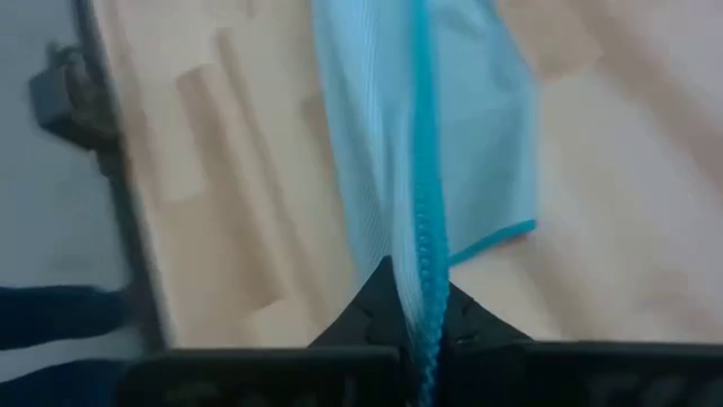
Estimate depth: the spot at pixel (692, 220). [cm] 23.2 centimeters
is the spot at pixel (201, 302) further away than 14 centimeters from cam yes
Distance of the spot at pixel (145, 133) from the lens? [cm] 29.8 centimeters
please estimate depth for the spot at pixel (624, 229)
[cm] 23.5 centimeters
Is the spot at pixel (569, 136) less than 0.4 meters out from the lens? yes
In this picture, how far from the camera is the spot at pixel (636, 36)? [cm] 27.5 centimeters
